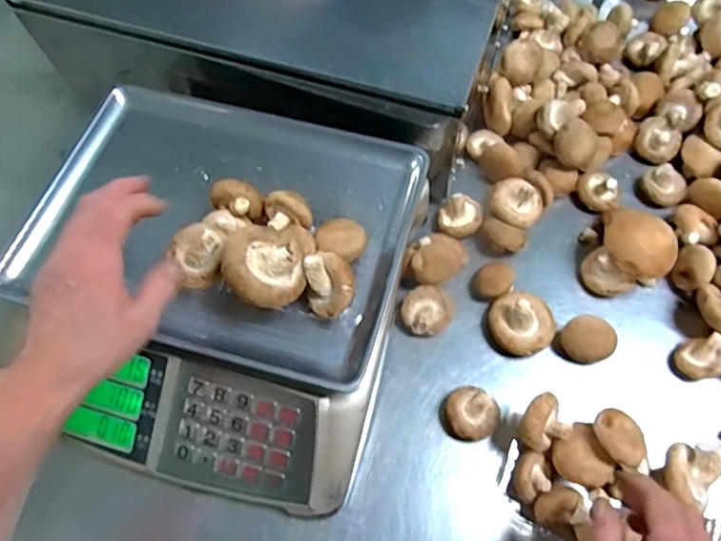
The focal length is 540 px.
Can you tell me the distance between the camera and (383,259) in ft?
1.519

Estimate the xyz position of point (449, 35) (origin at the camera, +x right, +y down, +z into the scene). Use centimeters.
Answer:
(8.8, -22.9, 51.5)

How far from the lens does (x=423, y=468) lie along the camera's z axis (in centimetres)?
50.4

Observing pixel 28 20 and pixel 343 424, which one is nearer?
pixel 343 424

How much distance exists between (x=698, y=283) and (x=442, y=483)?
0.323 m

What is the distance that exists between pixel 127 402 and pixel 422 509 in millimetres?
278

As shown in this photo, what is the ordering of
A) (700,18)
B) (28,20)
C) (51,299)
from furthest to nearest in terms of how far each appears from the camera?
(700,18)
(28,20)
(51,299)

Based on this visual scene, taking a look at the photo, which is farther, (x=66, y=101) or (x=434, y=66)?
(x=66, y=101)

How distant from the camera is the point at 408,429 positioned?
1.710 ft

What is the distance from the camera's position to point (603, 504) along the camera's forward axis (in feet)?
1.187

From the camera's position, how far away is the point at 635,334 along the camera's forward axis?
565 mm

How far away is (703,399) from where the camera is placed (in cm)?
52.7

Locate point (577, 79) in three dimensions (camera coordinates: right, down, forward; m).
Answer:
(0.271, -0.238, 0.651)

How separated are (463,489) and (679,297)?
0.304 meters

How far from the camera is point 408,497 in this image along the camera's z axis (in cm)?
49.3

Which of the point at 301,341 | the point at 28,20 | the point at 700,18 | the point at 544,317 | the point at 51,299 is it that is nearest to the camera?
the point at 51,299

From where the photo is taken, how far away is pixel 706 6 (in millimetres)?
658

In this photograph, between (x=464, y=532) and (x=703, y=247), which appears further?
(x=703, y=247)

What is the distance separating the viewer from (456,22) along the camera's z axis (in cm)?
51.9

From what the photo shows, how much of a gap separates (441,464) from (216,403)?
212 mm

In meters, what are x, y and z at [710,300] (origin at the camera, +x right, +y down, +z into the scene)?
(0.340, 0.029, 0.505)

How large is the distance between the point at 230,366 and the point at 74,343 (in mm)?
142

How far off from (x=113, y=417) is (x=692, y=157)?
664 mm
